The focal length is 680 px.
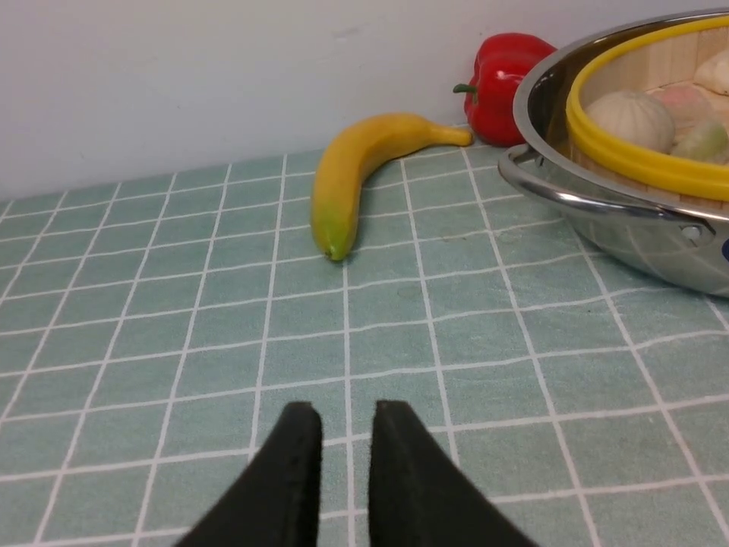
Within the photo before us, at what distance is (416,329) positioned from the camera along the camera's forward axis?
1.209ft

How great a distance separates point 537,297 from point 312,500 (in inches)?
12.06

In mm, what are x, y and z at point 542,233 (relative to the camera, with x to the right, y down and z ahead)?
(108, -24, 423)

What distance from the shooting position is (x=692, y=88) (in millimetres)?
437

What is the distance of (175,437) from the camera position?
1.071 feet

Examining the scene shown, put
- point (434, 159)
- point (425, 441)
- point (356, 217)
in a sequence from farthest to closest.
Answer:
point (434, 159), point (356, 217), point (425, 441)

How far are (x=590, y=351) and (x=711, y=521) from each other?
97 mm

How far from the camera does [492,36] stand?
517 mm

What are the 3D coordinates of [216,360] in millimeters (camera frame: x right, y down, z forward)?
(-80, 47, 367)

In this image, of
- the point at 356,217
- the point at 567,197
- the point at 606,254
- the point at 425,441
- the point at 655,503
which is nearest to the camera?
the point at 425,441

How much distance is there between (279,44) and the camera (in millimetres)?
506

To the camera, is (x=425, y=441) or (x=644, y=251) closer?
(x=425, y=441)

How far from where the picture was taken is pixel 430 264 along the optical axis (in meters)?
0.41

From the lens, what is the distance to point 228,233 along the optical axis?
0.47m

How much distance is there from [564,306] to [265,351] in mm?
161

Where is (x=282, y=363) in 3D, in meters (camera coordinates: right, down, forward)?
(-0.044, 0.048, 0.360)

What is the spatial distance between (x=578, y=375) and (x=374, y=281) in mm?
129

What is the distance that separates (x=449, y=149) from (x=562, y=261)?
163 millimetres

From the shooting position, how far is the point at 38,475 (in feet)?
1.04

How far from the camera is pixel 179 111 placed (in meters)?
0.53

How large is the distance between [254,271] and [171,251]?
0.229 ft

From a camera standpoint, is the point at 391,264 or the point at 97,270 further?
the point at 97,270

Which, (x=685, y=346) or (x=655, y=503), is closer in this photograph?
(x=655, y=503)
